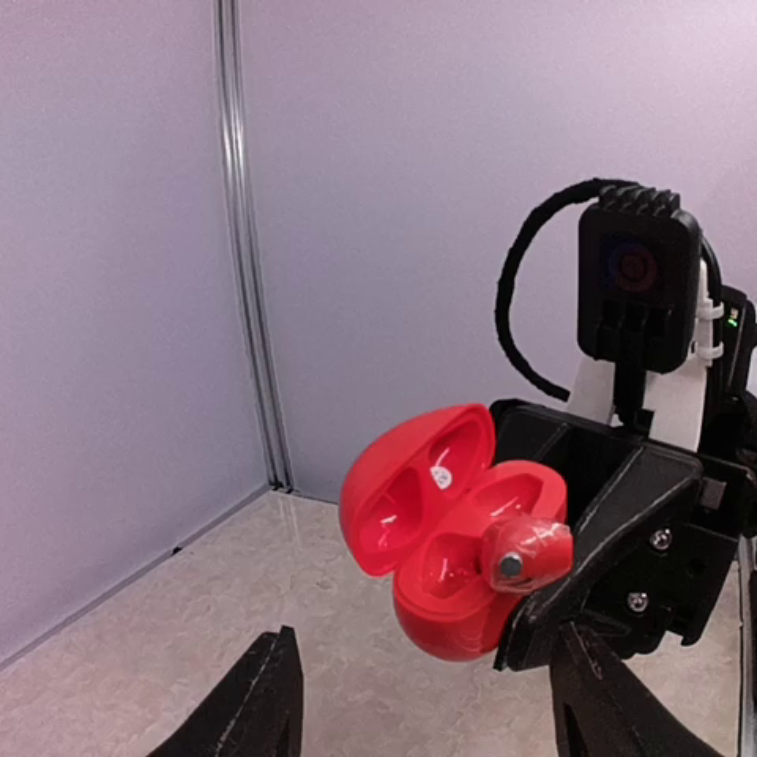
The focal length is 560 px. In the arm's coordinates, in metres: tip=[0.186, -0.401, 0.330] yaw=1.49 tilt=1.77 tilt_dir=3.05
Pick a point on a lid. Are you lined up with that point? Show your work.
Lid: pixel (421, 466)
Spot straight below the gripper: (425, 655)
Offset right in the image: about 0.002 m
Offset up in the image: about 0.027 m
Image right, in the arm's axes = (cos(yaw), sin(yaw)) = (cos(1.49), sin(1.49)) = (0.081, 0.997)
Image up, in the arm's axes = (-sin(yaw), cos(yaw)) = (-0.997, 0.081)
Move = offset right * image right + offset up * image up = 0.002 * (0.081, 0.997) + 0.027 * (-0.997, 0.081) = (-0.027, 0.004) m
Target = tip + move = (0.186, -0.401) + (-0.027, 0.004) = (0.159, -0.397) m
Length of the move = sqrt((-0.027)^2 + 0.004^2) = 0.027 m
Lined up (within 0.02 m)? 0.027 >= 0.02, so no
